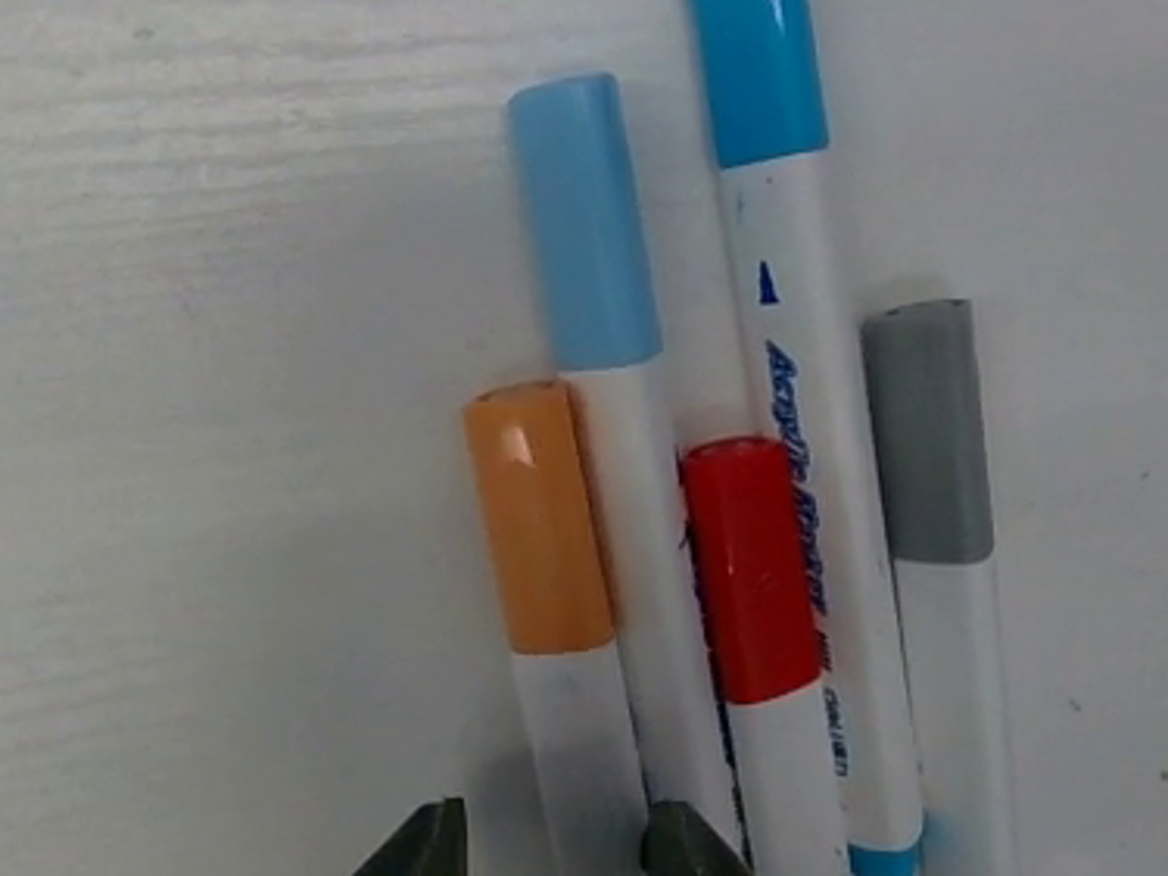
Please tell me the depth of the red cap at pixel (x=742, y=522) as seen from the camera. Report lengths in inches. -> 5.6in.
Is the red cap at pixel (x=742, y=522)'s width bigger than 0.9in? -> No.
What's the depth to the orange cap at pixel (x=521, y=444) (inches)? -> 5.3in.
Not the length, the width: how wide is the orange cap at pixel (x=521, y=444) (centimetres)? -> 1.2cm.
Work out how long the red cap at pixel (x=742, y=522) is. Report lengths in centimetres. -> 3.1cm.
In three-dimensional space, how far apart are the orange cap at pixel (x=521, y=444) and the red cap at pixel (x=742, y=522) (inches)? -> 1.1in.
